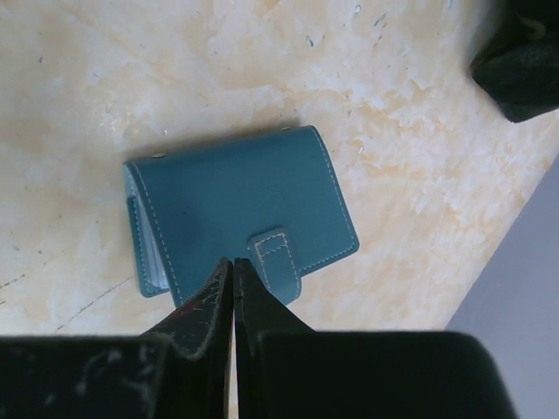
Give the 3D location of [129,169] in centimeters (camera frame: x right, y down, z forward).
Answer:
(-6.5, -1.7, 15.8)

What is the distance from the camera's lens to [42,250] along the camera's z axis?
158 millimetres

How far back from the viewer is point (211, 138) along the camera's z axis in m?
0.19

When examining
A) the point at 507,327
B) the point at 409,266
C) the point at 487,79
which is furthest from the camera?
the point at 507,327

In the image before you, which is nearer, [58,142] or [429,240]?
[58,142]

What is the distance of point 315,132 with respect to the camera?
0.21m

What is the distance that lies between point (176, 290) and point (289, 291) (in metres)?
0.06

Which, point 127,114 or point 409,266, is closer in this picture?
point 127,114

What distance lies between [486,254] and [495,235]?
0.03m

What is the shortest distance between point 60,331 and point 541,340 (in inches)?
20.66

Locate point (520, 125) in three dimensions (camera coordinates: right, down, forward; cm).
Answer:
(22.8, -8.0, 38.0)

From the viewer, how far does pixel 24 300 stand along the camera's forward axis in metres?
0.16

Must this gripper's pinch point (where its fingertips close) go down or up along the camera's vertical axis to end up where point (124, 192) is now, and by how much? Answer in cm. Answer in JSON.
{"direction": "up", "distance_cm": 2.9}

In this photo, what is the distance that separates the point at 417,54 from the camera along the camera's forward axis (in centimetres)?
25.4

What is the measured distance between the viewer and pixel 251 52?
182mm

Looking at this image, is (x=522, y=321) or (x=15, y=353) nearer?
(x=15, y=353)

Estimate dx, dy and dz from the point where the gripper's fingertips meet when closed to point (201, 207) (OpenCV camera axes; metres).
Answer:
(-0.018, -0.022, 0.020)

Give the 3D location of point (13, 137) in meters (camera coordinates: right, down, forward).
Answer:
(-0.102, -0.028, 0.135)

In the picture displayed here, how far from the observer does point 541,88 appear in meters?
0.27

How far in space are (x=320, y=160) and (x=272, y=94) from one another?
0.139 ft

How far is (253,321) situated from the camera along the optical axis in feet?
0.27

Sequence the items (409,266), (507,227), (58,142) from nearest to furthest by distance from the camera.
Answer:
(58,142)
(409,266)
(507,227)

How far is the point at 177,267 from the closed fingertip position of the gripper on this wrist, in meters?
0.03

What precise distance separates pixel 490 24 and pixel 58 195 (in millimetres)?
309

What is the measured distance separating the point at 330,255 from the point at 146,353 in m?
0.17

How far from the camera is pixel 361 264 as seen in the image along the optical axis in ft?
1.03

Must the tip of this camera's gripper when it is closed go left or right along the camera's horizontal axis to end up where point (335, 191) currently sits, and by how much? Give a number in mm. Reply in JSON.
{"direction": "right", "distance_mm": 47}
